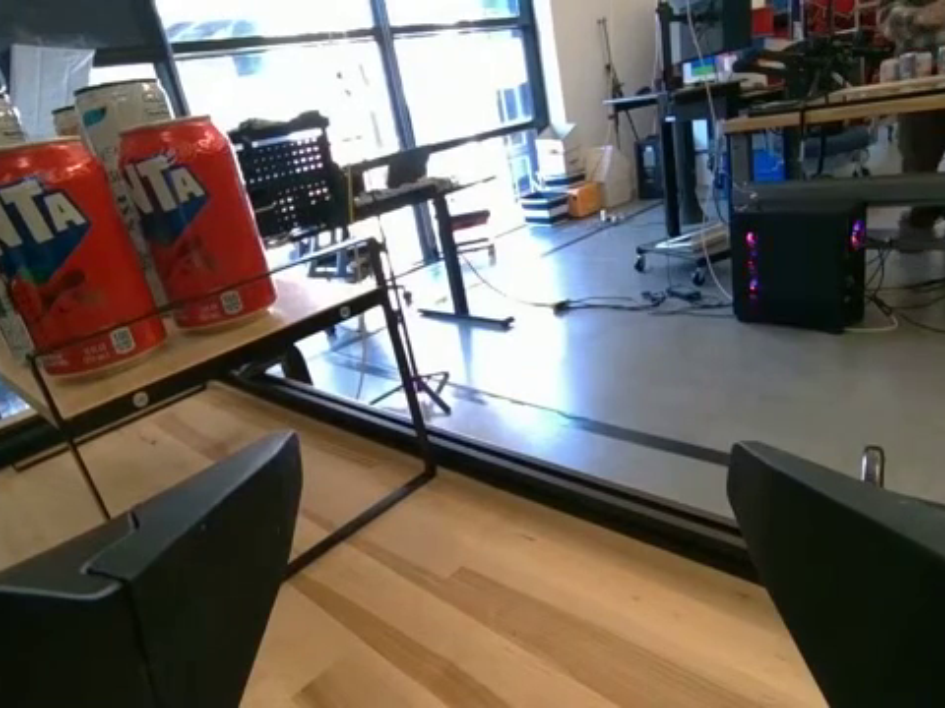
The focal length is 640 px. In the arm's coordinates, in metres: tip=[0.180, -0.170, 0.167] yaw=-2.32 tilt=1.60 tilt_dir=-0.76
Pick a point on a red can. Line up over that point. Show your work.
Red can: at (40, 197)
Spot straight below the gripper: below the picture
Gap right in the picture ≈ -0.213 m
Gap up in the picture ≈ 0.222 m
Picture right, in the arm's axes = (cos(yaw), sin(yaw)) = (cos(-2.32), sin(-2.32)) = (-0.681, -0.732)
Picture up, in the arm's axes = (-sin(yaw), cos(yaw)) = (0.732, -0.681)
Move = gap right × picture right + gap up × picture up = -0.213 × (-0.681, -0.732) + 0.222 × (0.732, -0.681) = (0.308, 0.005) m
Goal = tip + move = (0.180, -0.170) + (0.308, 0.005) = (0.488, -0.165) m
Distance to move = √(0.308² + 0.005²) = 0.308 m
Already lined up (within 0.02 m)? 0.308 ≥ 0.02, so no
